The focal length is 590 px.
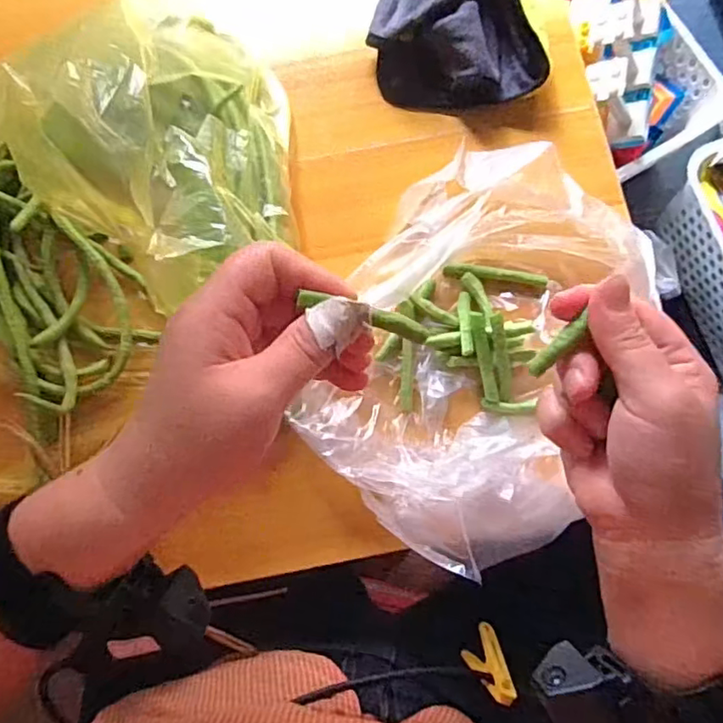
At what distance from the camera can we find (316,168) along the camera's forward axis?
0.46m

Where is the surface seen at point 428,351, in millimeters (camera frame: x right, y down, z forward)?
(47, -7, 417)

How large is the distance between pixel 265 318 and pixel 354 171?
0.23m

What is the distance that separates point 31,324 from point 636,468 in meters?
0.40

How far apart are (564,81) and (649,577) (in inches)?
14.72

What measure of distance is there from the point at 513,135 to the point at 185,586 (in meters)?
0.39

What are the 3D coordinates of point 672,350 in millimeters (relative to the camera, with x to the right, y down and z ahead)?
(148, -5, 282)

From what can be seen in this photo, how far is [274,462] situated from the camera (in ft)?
1.33

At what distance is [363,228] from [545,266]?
0.450 feet

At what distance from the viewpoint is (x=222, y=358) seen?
24.0 centimetres

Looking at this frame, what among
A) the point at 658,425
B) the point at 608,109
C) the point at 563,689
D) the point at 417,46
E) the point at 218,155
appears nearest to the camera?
the point at 658,425

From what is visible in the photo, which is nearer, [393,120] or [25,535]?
[25,535]

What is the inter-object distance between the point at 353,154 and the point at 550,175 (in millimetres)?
148

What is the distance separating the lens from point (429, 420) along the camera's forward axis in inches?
16.20

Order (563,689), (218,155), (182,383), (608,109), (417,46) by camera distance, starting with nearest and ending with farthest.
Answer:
(182,383) < (563,689) < (218,155) < (417,46) < (608,109)

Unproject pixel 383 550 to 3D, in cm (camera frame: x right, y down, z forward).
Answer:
(1.4, 12.6, 39.4)

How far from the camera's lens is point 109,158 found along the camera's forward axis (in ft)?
1.02

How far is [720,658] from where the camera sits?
271 millimetres

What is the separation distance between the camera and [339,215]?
0.45m

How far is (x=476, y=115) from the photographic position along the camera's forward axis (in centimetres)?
46.9

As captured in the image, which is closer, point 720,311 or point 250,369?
point 250,369

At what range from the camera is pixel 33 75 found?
295 mm
